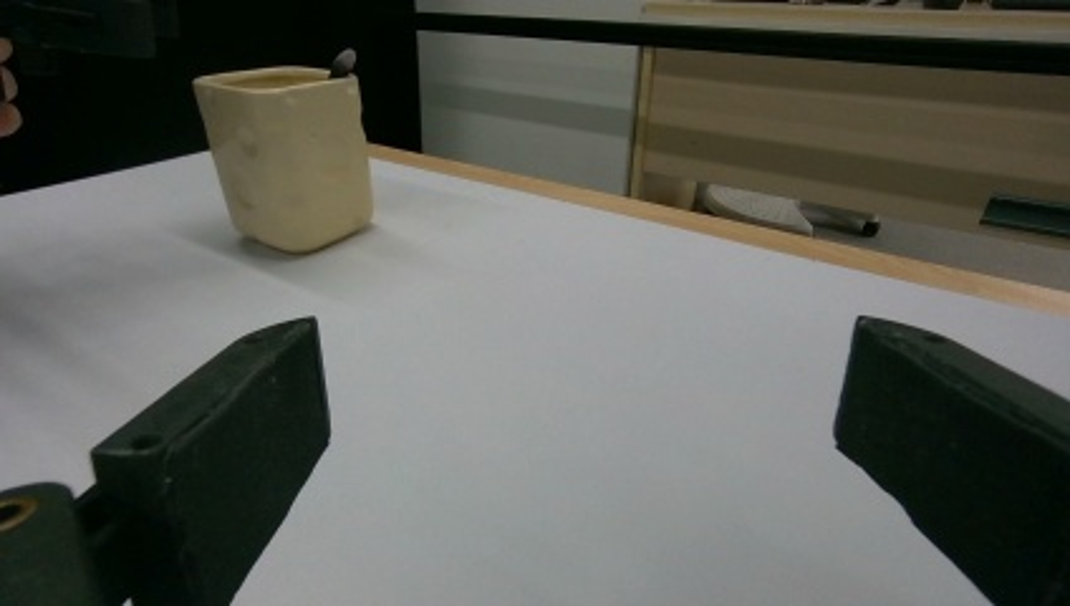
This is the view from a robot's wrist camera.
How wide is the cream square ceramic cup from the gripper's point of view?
Somewhere near 0.098 metres.
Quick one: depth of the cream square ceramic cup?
The cream square ceramic cup sits about 0.326 metres away.
